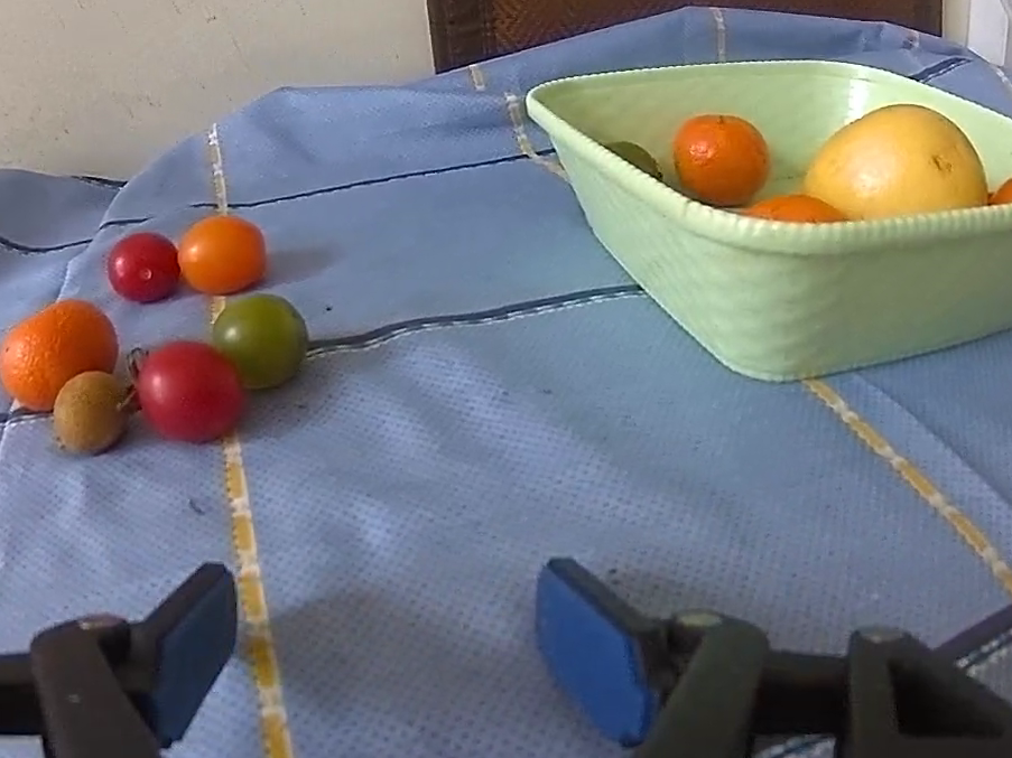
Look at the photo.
Query: From the viewpoint of someone looking back toward the camera, is the small brown fruit @ x=93, y=402 left of the green tomato @ x=261, y=331?
Result: no
Query: To get the small brown fruit @ x=93, y=402 out of the picture by the shortest sideways route, do I slide it left or right?
Result: left
